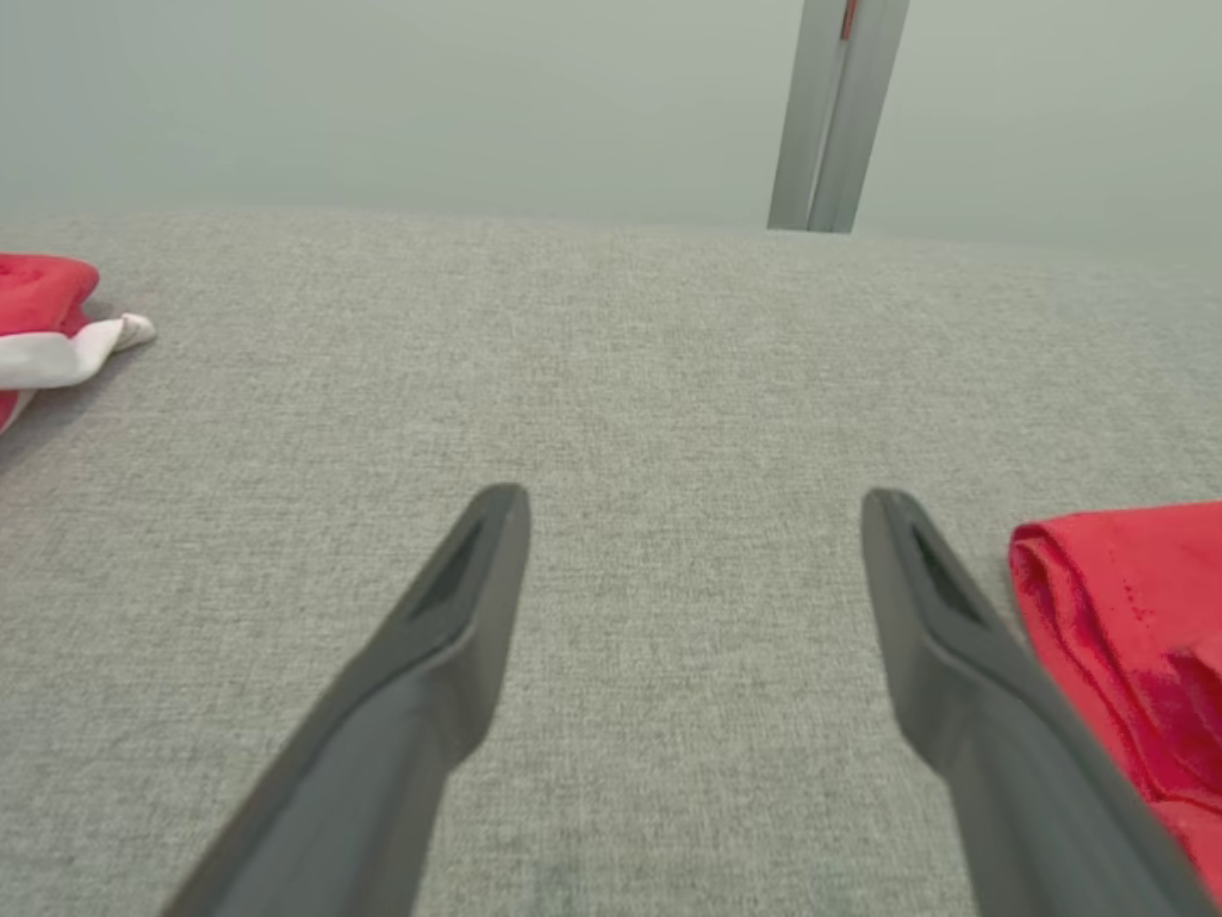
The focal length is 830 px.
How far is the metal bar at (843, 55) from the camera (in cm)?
64.8
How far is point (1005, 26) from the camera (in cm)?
61.6
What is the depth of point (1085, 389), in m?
0.284
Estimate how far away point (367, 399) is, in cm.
24.5
